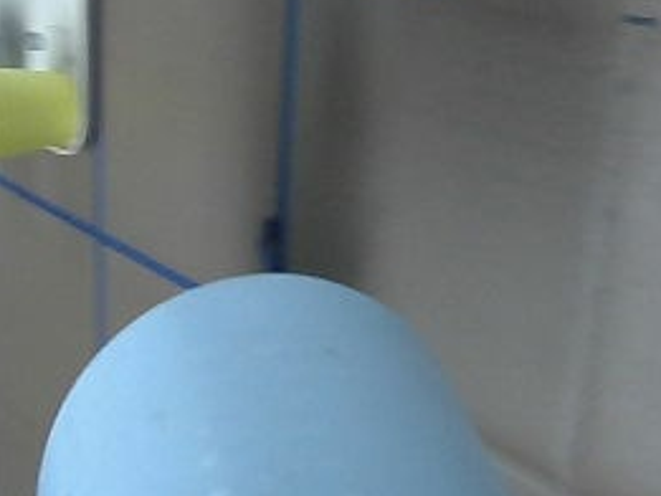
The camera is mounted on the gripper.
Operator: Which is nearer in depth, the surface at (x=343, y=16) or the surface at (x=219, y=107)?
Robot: The surface at (x=343, y=16)
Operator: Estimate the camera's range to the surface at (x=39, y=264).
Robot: 41.0 inches
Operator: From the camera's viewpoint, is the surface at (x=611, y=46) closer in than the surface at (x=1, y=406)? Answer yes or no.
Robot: Yes
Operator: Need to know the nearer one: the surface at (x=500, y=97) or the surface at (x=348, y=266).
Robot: The surface at (x=500, y=97)
